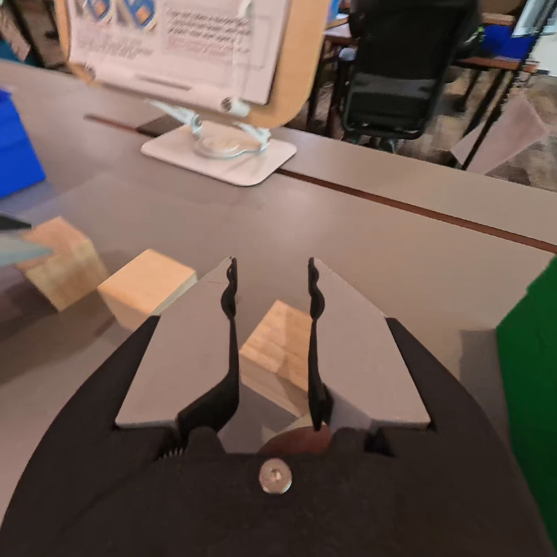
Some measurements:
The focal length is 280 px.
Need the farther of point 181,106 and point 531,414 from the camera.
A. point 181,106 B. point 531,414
A

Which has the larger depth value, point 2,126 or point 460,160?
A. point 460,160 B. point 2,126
A

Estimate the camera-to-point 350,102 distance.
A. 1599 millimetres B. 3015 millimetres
A

